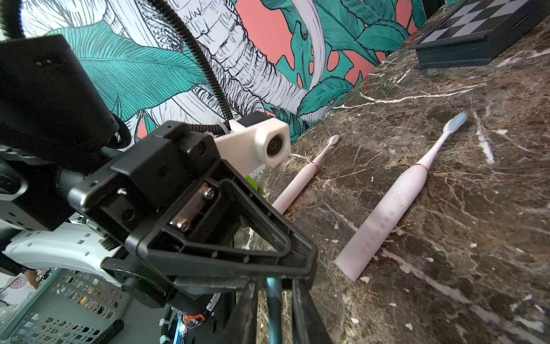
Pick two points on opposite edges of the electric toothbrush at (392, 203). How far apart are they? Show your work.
Real size: about 20.6 cm
Edges: (343, 272), (459, 113)
Apparent size = sqrt((459 - 343)^2 + (272 - 113)^2) = 197 px
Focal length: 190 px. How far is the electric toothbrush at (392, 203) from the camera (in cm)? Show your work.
Depth = focal length * real size / apparent size = 190 * 20.6 / 197 = 19.9 cm
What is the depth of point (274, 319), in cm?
8.9
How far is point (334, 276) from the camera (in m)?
0.208
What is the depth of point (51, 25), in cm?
37.5
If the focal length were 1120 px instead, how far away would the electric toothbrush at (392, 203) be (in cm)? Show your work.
Depth = focal length * real size / apparent size = 1120 * 20.6 / 197 = 117.1 cm
